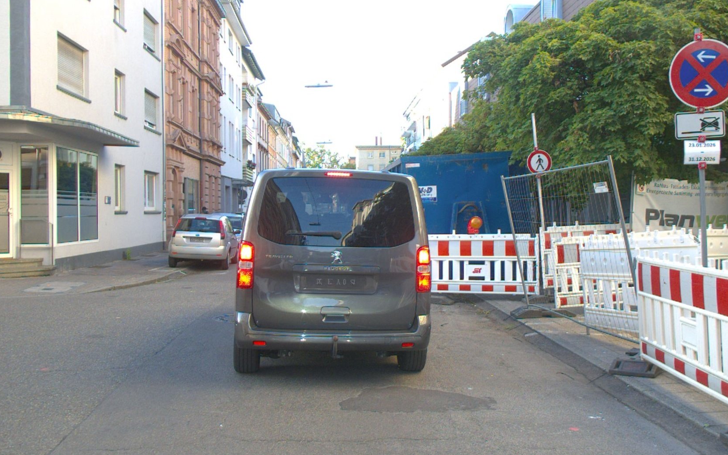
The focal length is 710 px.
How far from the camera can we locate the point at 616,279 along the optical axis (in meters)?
8.12

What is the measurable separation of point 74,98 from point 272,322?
1451 cm

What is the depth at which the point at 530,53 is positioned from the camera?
41.0 feet

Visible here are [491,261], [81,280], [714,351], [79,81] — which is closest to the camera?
[714,351]

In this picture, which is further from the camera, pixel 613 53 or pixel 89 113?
pixel 89 113

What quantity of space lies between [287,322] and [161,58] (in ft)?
77.4

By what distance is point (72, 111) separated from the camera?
18410 mm

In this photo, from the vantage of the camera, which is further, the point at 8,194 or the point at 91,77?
the point at 91,77

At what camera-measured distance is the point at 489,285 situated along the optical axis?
40.0 feet

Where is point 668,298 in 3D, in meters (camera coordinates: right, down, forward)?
(2.62, 0.58, 6.08)

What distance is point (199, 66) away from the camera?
3498 centimetres

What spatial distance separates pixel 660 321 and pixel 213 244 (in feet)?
48.7

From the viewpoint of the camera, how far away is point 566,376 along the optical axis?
22.3ft

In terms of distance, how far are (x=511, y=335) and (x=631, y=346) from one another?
1.76 m

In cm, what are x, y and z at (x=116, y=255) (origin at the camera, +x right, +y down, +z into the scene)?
(-758, 80, 2196)

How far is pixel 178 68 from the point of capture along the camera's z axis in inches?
1181

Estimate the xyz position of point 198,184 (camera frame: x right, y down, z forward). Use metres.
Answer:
(-8.15, -2.03, 34.99)

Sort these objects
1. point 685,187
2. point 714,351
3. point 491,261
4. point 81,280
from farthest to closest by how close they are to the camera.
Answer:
point 81,280 > point 491,261 > point 685,187 > point 714,351

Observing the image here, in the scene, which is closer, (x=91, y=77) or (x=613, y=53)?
(x=613, y=53)

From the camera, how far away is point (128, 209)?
76.6 ft

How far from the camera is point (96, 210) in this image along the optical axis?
20.2 metres

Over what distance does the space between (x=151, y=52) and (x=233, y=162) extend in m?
19.6

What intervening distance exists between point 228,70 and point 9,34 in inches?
1176
